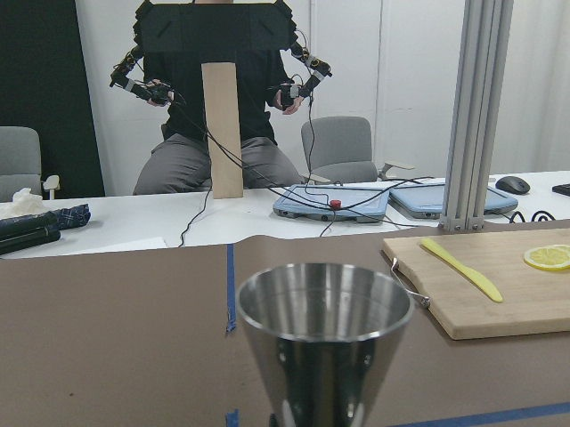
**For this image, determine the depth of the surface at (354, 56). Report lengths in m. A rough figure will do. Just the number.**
2.5

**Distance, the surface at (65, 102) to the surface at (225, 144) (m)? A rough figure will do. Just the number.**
1.4

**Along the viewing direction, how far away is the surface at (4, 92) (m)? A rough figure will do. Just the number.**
2.1

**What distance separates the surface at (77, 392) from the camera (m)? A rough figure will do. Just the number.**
0.4

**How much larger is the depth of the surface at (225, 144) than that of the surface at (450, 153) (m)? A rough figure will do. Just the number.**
0.6

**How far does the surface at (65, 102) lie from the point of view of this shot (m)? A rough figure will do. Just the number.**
2.2

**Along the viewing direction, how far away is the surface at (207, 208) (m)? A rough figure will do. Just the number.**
1.2

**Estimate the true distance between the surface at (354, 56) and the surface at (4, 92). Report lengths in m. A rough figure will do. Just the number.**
1.9

